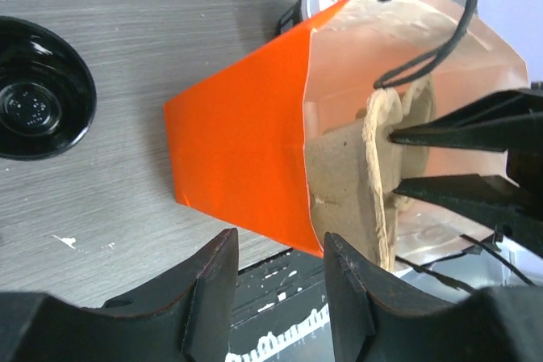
Along the gripper's pointing direction, how far is the fingertip plane from the orange bag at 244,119? Roughly is fine.
4 inches.
Must the end effector translate rightward to align with the orange bag?
[a] No
[b] Yes
a
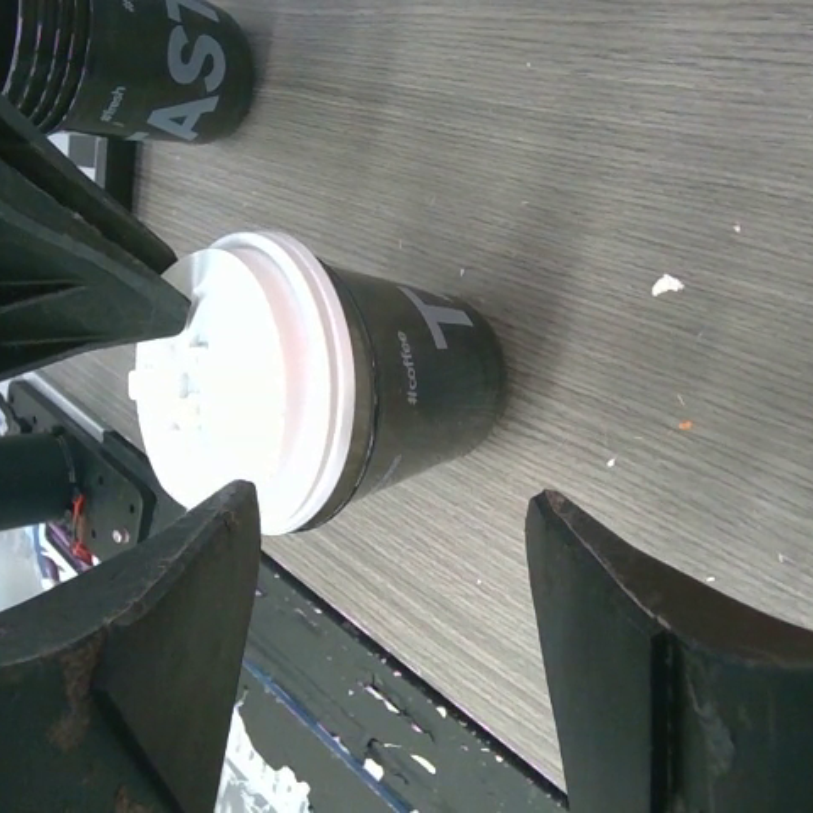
Along the gripper's pointing direction, how far is the fingertip plane from the white lid at 243,385?
[a] 1 inch
[b] 2 inches
b
Must the end effector translate rightward to align with the cup at 322,388?
[a] No
[b] Yes
a
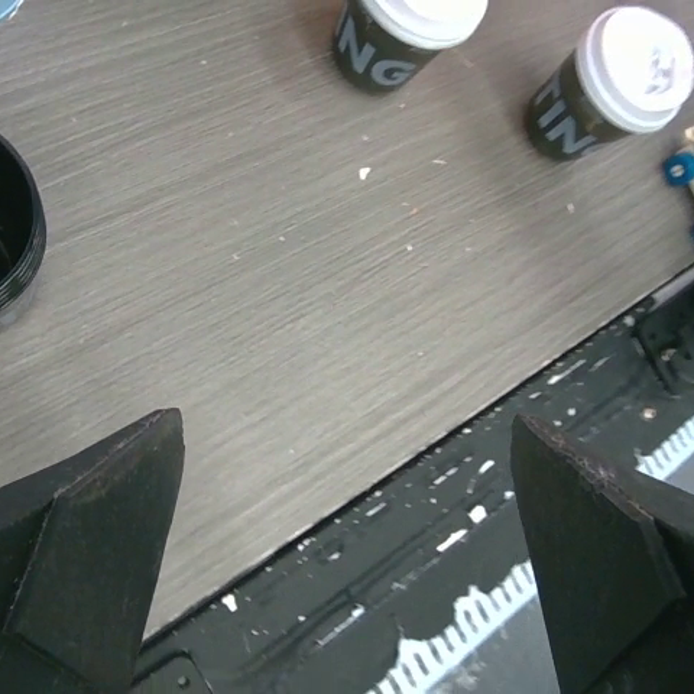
Along the gripper's pointing direction, how far is the fingertip plane from the cup at 618,90?
[a] 3 inches
[b] 1 inch
[c] 13 inches
[d] 6 inches
c
Must the end effector translate rightward to align with the cup at 618,90?
[a] Yes
[b] No
a
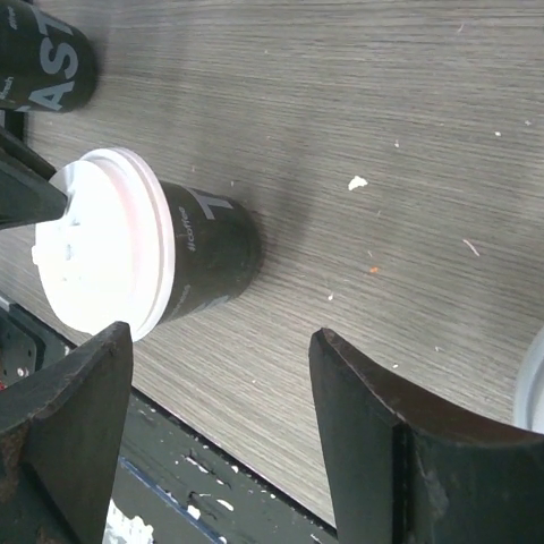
Along the gripper's pointing direction, how far is the fingertip plane from the cup at 146,255?
[a] 2 inches
[b] 4 inches
[c] 1 inch
a
Must the end effector translate rightward to align with the cup at 146,255?
[a] No
[b] Yes
a
